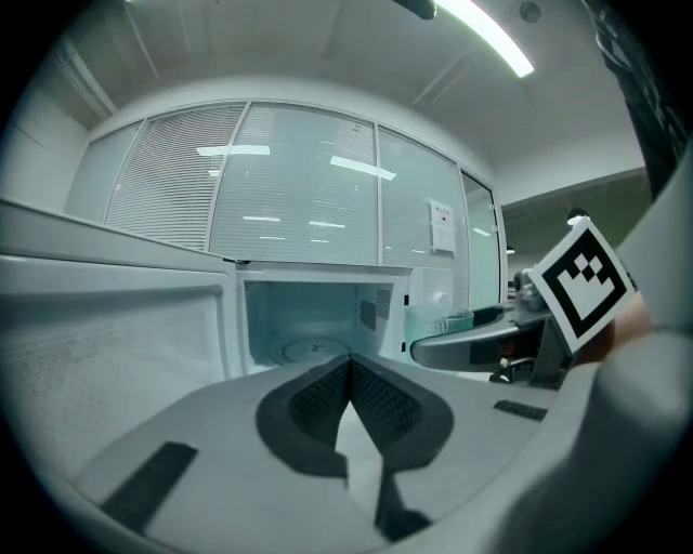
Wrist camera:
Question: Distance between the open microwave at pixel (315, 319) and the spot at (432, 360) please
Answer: 45.7 centimetres.

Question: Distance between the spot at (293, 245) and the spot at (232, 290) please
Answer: 75.7 centimetres.

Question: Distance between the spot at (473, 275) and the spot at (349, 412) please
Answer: 183.3 centimetres.

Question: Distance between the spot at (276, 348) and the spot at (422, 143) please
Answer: 197.3 centimetres.

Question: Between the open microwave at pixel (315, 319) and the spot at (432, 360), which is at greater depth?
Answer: The open microwave at pixel (315, 319).

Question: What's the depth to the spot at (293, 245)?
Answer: 92.6 centimetres.

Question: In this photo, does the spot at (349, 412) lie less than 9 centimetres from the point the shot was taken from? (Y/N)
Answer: N.

